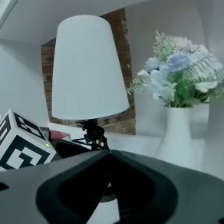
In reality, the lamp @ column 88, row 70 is 116 millimetres wide.
